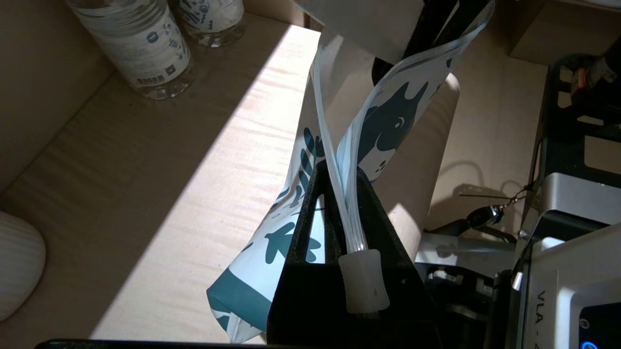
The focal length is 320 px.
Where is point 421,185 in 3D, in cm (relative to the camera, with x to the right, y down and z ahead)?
(9.9, 0.5, 28.5)

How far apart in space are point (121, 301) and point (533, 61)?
1553mm

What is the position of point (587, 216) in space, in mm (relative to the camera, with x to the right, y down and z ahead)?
(308, 41, 351)

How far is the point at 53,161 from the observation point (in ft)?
0.954

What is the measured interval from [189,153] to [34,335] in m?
0.177

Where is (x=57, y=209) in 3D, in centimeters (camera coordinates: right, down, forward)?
(-22.1, 2.6, 27.1)

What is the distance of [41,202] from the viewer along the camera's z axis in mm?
273

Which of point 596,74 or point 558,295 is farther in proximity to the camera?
point 596,74

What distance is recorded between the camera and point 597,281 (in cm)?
25.7

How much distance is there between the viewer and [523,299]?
34.7cm

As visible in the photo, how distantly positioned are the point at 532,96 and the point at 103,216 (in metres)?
1.440

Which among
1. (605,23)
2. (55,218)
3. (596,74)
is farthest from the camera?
(605,23)

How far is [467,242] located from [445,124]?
0.537 meters

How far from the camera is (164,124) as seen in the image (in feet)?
1.017

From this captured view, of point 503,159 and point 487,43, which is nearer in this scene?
point 503,159

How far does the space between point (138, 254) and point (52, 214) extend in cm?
8.9

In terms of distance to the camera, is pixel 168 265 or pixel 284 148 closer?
pixel 168 265

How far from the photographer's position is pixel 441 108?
0.319 meters

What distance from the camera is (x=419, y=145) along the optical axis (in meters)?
0.300

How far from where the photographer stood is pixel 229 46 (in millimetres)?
354

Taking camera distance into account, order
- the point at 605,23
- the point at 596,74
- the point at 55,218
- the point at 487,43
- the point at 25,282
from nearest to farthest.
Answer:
1. the point at 25,282
2. the point at 55,218
3. the point at 596,74
4. the point at 605,23
5. the point at 487,43

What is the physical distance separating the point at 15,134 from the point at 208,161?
6.43 inches

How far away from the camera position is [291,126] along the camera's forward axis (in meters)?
0.309
